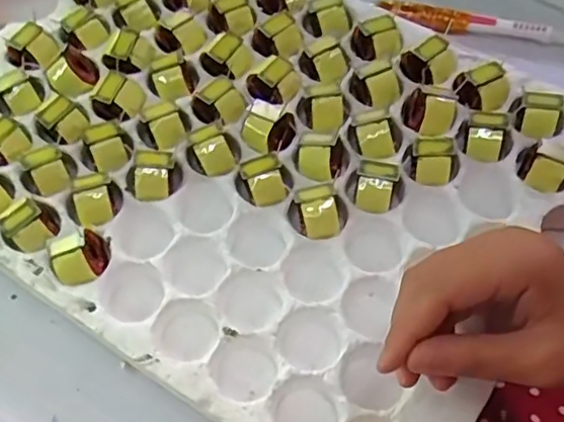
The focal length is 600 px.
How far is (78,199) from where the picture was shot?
33.8cm

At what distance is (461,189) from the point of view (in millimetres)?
356

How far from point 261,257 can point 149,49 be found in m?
0.16

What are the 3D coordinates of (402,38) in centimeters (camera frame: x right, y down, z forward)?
(8.0, -11.3, 41.8)

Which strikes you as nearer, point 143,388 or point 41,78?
point 143,388

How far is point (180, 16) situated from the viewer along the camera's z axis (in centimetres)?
41.3

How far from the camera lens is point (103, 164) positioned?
36.2 cm

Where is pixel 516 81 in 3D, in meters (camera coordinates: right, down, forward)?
(0.146, -0.079, 0.389)

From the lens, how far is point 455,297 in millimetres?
257

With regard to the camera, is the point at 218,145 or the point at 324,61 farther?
the point at 324,61

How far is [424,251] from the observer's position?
336 mm

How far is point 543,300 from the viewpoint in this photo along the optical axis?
0.25m

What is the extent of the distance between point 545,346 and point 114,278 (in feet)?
0.73

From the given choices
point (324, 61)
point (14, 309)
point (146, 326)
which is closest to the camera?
point (146, 326)

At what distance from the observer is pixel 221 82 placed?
1.246 feet

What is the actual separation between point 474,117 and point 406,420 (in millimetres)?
183

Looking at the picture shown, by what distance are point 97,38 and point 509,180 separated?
0.908ft

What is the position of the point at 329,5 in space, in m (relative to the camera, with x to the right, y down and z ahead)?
(0.031, -0.134, 0.414)

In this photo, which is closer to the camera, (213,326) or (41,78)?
(213,326)

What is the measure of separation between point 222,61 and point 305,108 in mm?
61

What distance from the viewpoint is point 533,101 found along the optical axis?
1.216ft

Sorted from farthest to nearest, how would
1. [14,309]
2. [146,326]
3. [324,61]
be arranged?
[324,61], [14,309], [146,326]

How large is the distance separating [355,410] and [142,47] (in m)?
0.27
